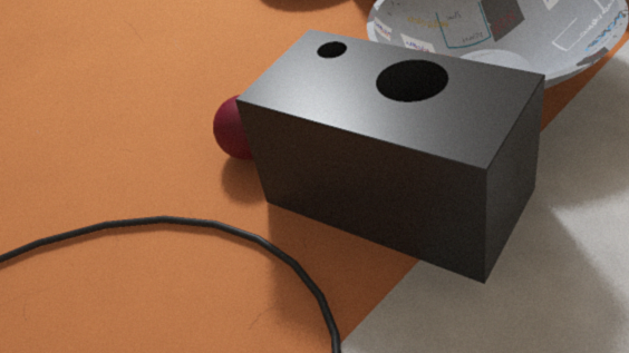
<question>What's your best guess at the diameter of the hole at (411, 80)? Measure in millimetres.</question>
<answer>30</answer>
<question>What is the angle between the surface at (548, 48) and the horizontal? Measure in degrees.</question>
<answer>40</answer>
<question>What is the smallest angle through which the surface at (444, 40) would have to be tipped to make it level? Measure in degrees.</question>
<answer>40</answer>
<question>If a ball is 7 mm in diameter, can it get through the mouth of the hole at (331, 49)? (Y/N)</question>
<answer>Y</answer>
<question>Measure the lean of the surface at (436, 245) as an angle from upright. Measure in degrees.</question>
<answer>0</answer>
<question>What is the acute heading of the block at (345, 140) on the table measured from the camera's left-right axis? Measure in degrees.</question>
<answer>33</answer>
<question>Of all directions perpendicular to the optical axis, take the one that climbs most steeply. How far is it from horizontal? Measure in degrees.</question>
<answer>47</answer>
